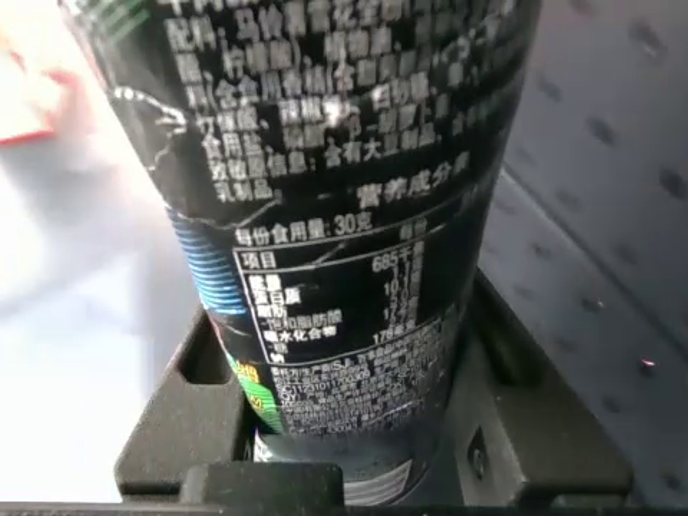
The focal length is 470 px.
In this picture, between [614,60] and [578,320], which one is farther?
[578,320]

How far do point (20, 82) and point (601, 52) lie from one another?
319 mm

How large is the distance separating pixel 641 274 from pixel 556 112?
0.209ft

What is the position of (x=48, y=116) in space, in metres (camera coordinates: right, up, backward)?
(-0.203, 0.097, -0.309)

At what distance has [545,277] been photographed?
20.5 centimetres

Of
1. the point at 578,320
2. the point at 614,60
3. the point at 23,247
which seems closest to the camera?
the point at 614,60

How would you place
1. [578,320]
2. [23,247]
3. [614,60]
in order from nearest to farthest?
[614,60] < [578,320] < [23,247]

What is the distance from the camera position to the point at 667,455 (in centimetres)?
16.9

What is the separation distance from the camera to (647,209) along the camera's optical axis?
0.489 ft

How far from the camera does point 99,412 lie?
0.662 feet

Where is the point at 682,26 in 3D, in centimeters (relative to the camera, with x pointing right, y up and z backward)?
(8.6, 5.9, -12.6)

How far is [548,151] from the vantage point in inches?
7.33

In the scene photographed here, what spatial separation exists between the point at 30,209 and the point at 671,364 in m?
0.33

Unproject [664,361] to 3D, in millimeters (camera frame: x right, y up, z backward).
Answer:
(104, -34, -160)

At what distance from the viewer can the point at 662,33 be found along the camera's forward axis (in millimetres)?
131

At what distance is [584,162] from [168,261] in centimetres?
20.8

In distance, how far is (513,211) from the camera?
21.6 centimetres

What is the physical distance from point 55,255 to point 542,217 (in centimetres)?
25.6

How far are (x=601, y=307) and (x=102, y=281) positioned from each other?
23.8 centimetres

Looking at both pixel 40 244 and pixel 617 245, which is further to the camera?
pixel 40 244

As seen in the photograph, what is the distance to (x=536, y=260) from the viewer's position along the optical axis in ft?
0.69

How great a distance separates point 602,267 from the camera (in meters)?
0.17

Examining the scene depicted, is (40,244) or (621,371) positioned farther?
(40,244)
